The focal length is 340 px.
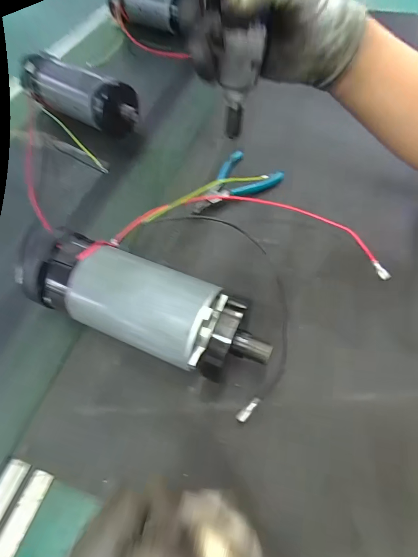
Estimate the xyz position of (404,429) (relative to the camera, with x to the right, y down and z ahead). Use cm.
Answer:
(16.9, 13.1, 29.0)

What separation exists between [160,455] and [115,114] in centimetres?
49.8

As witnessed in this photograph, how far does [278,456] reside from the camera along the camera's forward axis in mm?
287

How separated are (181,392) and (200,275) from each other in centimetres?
14.1

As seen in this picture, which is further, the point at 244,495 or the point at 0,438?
the point at 0,438

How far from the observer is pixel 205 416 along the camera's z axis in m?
0.306

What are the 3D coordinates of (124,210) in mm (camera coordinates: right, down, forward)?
(-125, -100, 494)

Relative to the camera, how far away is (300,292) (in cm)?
37.6

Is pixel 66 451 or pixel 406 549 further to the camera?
pixel 66 451

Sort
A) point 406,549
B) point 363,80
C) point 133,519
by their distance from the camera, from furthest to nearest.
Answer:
point 363,80, point 406,549, point 133,519

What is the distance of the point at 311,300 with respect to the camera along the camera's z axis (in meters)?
0.370

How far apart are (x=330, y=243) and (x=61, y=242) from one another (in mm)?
302

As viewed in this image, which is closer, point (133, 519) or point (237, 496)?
point (133, 519)

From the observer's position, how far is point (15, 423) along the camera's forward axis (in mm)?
312

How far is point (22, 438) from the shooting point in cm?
29.8

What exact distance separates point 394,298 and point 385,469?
0.168 meters

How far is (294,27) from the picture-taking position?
9.83 inches

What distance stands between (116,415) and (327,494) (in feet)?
0.624

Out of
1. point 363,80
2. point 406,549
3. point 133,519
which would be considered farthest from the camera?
point 363,80

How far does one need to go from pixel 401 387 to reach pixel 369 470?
0.080 metres

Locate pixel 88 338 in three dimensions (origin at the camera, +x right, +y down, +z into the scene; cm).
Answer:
(-12.3, 6.2, 34.4)

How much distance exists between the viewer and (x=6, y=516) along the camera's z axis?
270mm

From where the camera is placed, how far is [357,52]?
0.269 meters
